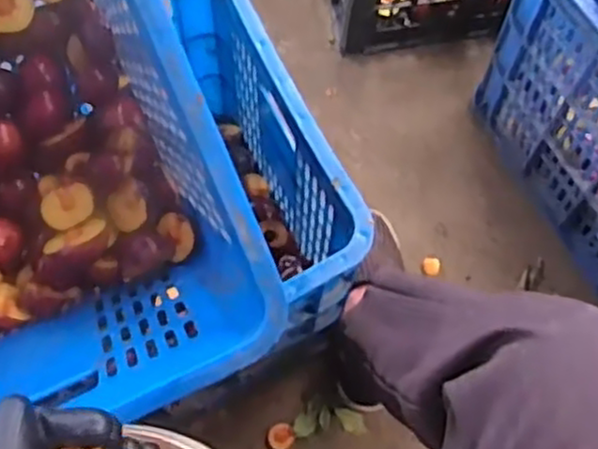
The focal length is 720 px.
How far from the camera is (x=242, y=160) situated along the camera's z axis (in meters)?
0.918

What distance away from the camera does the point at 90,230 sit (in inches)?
24.91

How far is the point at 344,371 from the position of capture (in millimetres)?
855

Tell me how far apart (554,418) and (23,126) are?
50.3 cm

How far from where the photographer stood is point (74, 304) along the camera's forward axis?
65.2 centimetres

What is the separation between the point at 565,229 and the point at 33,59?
0.660m

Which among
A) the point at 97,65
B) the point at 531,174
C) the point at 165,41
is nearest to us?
the point at 165,41

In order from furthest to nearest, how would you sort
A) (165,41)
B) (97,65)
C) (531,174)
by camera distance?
(531,174), (97,65), (165,41)

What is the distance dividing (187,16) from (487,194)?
0.460 m

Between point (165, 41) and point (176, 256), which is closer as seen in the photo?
point (165, 41)

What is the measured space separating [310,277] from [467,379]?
0.158 m

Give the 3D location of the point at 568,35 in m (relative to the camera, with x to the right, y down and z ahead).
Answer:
(0.284, -0.201, 0.758)

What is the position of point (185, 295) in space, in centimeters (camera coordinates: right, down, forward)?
(-9.5, 5.7, 60.7)

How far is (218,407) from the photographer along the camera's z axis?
0.832 metres

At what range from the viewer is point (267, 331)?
0.502 meters

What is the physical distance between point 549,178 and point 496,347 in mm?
503

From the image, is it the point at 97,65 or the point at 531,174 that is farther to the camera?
the point at 531,174

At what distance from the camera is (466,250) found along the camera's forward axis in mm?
947

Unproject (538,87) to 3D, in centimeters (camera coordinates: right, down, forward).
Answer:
(28.1, -16.3, 85.1)

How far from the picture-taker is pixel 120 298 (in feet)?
2.099

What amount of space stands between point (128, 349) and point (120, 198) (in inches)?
6.31

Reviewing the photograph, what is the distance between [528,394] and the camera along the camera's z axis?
1.423 feet
